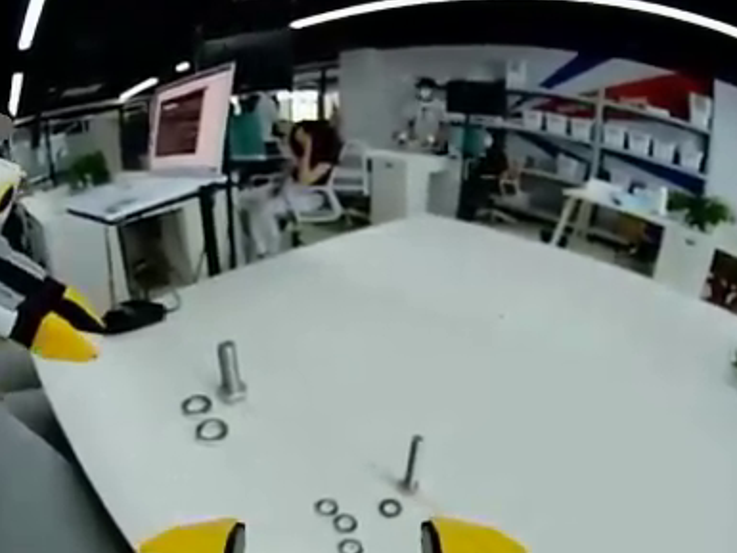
Could you work out the distance between the thin stud at x=412, y=467 and the surface at x=276, y=523? (in m) Round it.

The direct distance between the thin stud at x=412, y=467 and the surface at x=276, y=523 works out to 0.1 m.

The thin stud at x=412, y=467 is how far from the camera? (in m) Round it.

In camera coordinates, the thin stud at x=412, y=467 has a depth of 0.3 m.

Answer this for the image: the surface at x=410, y=387 closer to the camera than the surface at x=439, y=534? Answer yes or no.

No

does the surface at x=131, y=113 sit closer to the lens than the surface at x=276, y=523 does
Answer yes or no.

No

